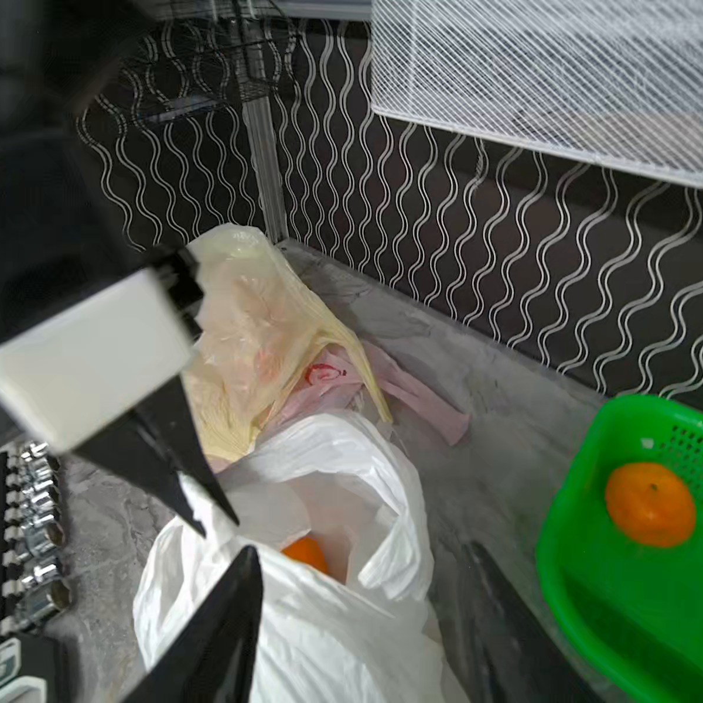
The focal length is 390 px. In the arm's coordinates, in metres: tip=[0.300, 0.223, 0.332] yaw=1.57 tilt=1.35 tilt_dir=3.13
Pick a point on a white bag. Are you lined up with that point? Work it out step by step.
White bag: at (328, 640)
Going straight down, the gripper lands at: (362, 665)
Error right in the picture ≈ -0.013 m
Error up in the picture ≈ 0.006 m
Picture right, in the arm's axes = (cos(yaw), sin(yaw)) = (cos(1.57), sin(1.57)) = (0.001, 1.000)
Picture up, in the arm's axes = (-sin(yaw), cos(yaw)) = (-1.000, 0.001)
Move = error right * picture right + error up * picture up = -0.013 * (0.001, 1.000) + 0.006 * (-1.000, 0.001) = (-0.006, -0.013) m
Goal = tip + move = (0.300, 0.223) + (-0.006, -0.013) = (0.294, 0.210) m
Distance to move = sqrt((-0.006)^2 + (-0.013)^2) = 0.014 m
Lined up (within 0.02 m)? 0.014 < 0.02, so yes
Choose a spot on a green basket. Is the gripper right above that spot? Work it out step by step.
Green basket: at (679, 618)
Going straight down, the gripper lands at: (362, 665)
Error right in the picture ≈ 0.292 m
Error up in the picture ≈ 0.089 m
Picture right, in the arm's axes = (cos(yaw), sin(yaw)) = (cos(1.57), sin(1.57)) = (0.001, 1.000)
Picture up, in the arm's axes = (-sin(yaw), cos(yaw)) = (-1.000, 0.001)
Move = error right * picture right + error up * picture up = 0.292 * (0.001, 1.000) + 0.089 * (-1.000, 0.001) = (-0.089, 0.292) m
Goal = tip + move = (0.300, 0.223) + (-0.089, 0.292) = (0.211, 0.515) m
Distance to move = sqrt((-0.089)^2 + 0.292^2) = 0.305 m
Lined up (within 0.02 m)? 0.305 >= 0.02, so no
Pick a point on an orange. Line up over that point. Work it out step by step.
Orange: at (652, 508)
Going straight down, the gripper lands at: (362, 665)
Error right in the picture ≈ 0.283 m
Error up in the picture ≈ 0.161 m
Picture right, in the arm's axes = (cos(yaw), sin(yaw)) = (cos(1.57), sin(1.57)) = (0.001, 1.000)
Picture up, in the arm's axes = (-sin(yaw), cos(yaw)) = (-1.000, 0.001)
Move = error right * picture right + error up * picture up = 0.283 * (0.001, 1.000) + 0.161 * (-1.000, 0.001) = (-0.161, 0.283) m
Goal = tip + move = (0.300, 0.223) + (-0.161, 0.283) = (0.139, 0.506) m
Distance to move = sqrt((-0.161)^2 + 0.283^2) = 0.326 m
Lined up before moving (within 0.02 m)? 0.326 >= 0.02, so no
